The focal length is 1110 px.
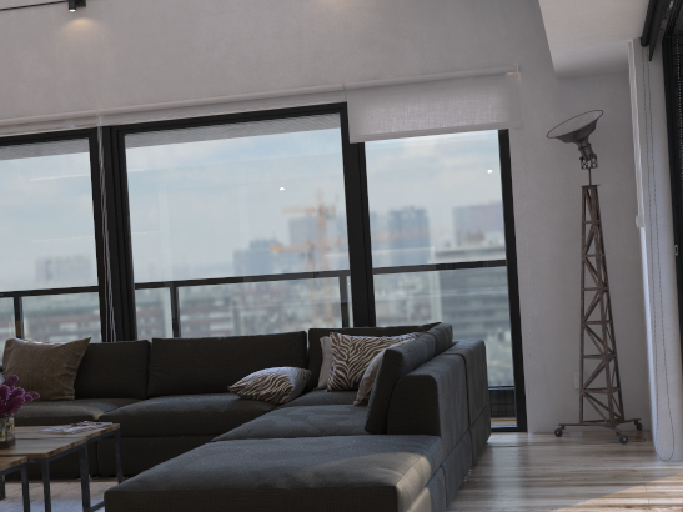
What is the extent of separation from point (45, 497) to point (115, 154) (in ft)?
10.3

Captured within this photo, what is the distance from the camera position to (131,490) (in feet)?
11.9

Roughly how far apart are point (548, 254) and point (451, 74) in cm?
120

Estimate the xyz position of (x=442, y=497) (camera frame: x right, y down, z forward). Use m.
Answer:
(0.39, 0.94, 4.28)

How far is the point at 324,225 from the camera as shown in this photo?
22.5 feet

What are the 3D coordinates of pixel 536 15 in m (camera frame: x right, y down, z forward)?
(1.13, -1.40, 6.49)

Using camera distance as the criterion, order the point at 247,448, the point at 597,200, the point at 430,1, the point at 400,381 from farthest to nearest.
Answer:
the point at 430,1 > the point at 597,200 > the point at 400,381 > the point at 247,448

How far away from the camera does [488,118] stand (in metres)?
6.54

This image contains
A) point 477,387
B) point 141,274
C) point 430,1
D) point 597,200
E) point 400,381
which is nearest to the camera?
point 400,381

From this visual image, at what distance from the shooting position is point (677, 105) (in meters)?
5.36

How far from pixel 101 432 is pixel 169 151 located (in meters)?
2.49

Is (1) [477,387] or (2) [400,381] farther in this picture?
(1) [477,387]

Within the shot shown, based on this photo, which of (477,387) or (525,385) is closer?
(477,387)

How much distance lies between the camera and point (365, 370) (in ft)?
19.0

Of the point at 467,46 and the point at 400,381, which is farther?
the point at 467,46

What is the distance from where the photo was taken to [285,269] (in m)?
6.92

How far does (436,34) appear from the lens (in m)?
6.62

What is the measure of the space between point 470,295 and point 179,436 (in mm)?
2002

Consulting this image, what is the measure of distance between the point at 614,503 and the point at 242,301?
3.11m

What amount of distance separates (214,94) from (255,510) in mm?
3911

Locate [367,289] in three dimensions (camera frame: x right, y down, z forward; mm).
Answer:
(160, 203, 6780)

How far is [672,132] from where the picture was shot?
5367mm

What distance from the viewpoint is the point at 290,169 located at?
22.7 feet
